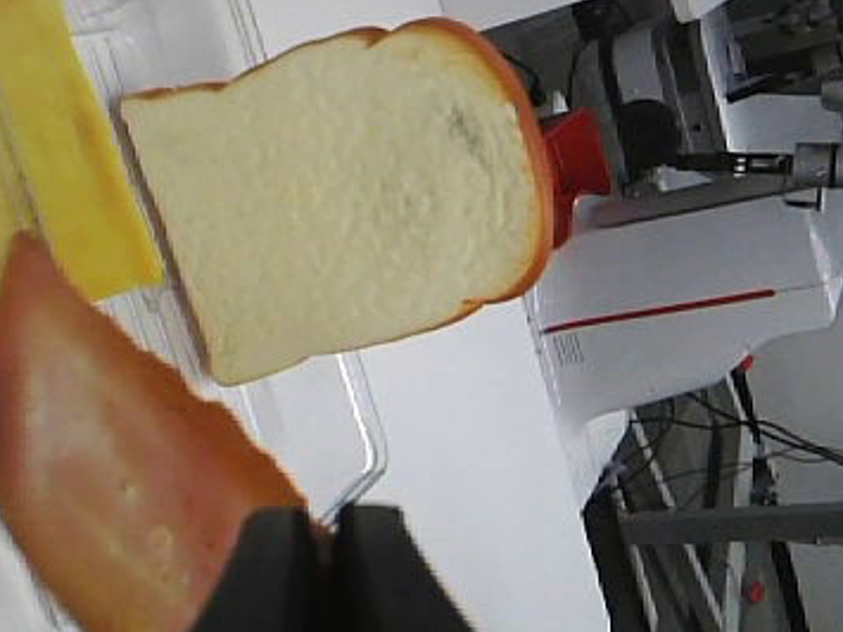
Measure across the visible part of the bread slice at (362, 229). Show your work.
Real size ≈ 10.0 cm
Endpoints: (307, 43), (395, 339)
Size in pixels = √((395 − 307)² + (339 − 43)²) = 309 px
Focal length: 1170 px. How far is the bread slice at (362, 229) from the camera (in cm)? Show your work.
Depth = focal length × real size ÷ size in pixels = 1170 × 10.0 ÷ 309 = 37.9 cm
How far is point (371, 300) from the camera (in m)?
0.386
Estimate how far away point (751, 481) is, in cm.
354.6
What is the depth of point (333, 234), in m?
0.384
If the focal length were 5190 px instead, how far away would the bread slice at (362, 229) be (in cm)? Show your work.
Depth = focal length × real size ÷ size in pixels = 5190 × 10.0 ÷ 309 = 168.0 cm
